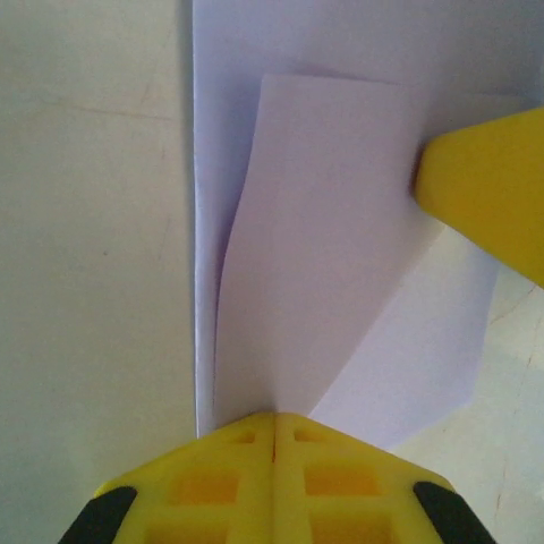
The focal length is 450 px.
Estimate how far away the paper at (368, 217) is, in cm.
9.9
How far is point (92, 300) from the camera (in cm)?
6.4
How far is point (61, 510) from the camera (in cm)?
7.2
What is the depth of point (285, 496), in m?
0.06
